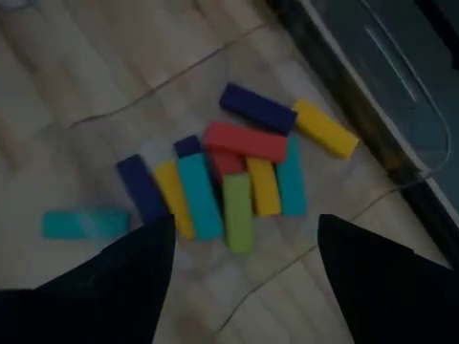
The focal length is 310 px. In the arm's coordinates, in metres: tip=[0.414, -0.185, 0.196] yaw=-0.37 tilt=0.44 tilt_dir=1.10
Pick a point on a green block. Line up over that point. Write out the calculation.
Green block: at (237, 182)
Where the gripper would land: (222, 209)
Gap right in the picture ≈ 0.012 m
Gap up in the picture ≈ 0.023 m
Picture right, in the arm's axes = (cos(yaw), sin(yaw)) = (cos(-0.37), sin(-0.37)) = (0.932, -0.362)
Picture up, in the arm's axes = (-sin(yaw), cos(yaw)) = (0.362, 0.932)
Move = gap right · picture right + gap up · picture up = 0.012 · (0.932, -0.362) + 0.023 · (0.362, 0.932) = (0.020, 0.017) m
New position = tip + move = (0.414, -0.185) + (0.020, 0.017) = (0.434, -0.168) m
Length of the move = √(0.020² + 0.017²) = 0.026 m
Lined up to begin with (within 0.02 m)? 0.026 ≥ 0.02, so no
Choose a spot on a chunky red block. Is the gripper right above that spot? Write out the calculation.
Chunky red block: at (250, 142)
Where the gripper would land: (222, 209)
Gap right in the picture ≈ 0.025 m
Gap up in the picture ≈ 0.061 m
Picture right, in the arm's axes = (cos(yaw), sin(yaw)) = (cos(-0.37), sin(-0.37)) = (0.932, -0.362)
Picture up, in the arm's axes = (-sin(yaw), cos(yaw)) = (0.362, 0.932)
Move = gap right · picture right + gap up · picture up = 0.025 · (0.932, -0.362) + 0.061 · (0.362, 0.932) = (0.045, 0.048) m
New position = tip + move = (0.414, -0.185) + (0.045, 0.048) = (0.459, -0.137) m
Length of the move = √(0.045² + 0.048²) = 0.066 m
Lined up (within 0.02 m)? 0.066 ≥ 0.02, so no
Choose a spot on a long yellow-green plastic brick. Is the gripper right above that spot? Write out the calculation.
Long yellow-green plastic brick: at (317, 125)
Where the gripper would land: (222, 209)
Gap right in the picture ≈ 0.095 m
Gap up in the picture ≈ 0.081 m
Picture right, in the arm's axes = (cos(yaw), sin(yaw)) = (cos(-0.37), sin(-0.37)) = (0.932, -0.362)
Picture up, in the arm's axes = (-sin(yaw), cos(yaw)) = (0.362, 0.932)
Move = gap right · picture right + gap up · picture up = 0.095 · (0.932, -0.362) + 0.081 · (0.362, 0.932) = (0.118, 0.041) m
New position = tip + move = (0.414, -0.185) + (0.118, 0.041) = (0.532, -0.144) m
Length of the move = √(0.118² + 0.041²) = 0.125 m
Lined up (within 0.02 m)? 0.125 ≥ 0.02, so no
